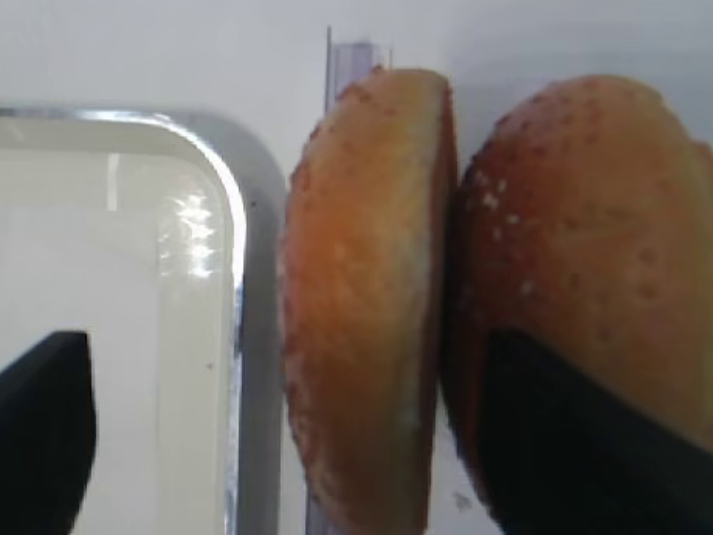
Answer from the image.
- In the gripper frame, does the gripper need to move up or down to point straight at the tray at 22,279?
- Down.
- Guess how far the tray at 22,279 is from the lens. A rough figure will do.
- 23 cm.
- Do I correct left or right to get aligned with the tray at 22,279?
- Left.
